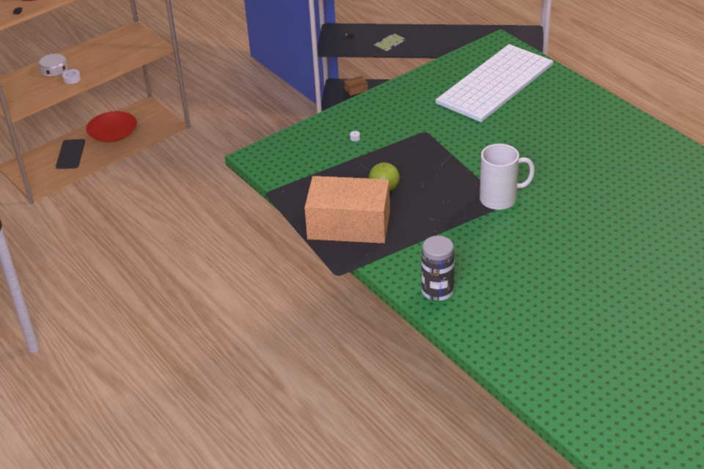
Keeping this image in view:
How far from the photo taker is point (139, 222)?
356.4cm

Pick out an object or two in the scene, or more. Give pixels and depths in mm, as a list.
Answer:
- keyboard (494,83): 2792 mm
- jar (438,268): 2201 mm

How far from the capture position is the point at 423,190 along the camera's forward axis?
252.1cm

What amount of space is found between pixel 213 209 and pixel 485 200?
133.1 centimetres

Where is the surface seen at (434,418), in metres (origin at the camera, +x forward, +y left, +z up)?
(2.934, -0.205, -0.457)

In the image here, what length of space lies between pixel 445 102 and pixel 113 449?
3.838 feet

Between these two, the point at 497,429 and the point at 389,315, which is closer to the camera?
the point at 497,429

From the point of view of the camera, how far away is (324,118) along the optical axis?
2.741 meters

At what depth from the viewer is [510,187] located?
2431 millimetres

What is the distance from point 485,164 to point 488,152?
0.053 metres

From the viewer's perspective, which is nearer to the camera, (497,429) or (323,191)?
(323,191)

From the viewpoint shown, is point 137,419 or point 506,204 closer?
point 506,204

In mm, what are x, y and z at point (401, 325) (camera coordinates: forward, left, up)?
(3183, -133, -246)

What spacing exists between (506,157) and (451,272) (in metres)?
0.357

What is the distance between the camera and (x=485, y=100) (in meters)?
2.740

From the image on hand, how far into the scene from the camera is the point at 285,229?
11.511 ft

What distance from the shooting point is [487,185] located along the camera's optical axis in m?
2.434

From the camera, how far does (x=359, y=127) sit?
8.886ft
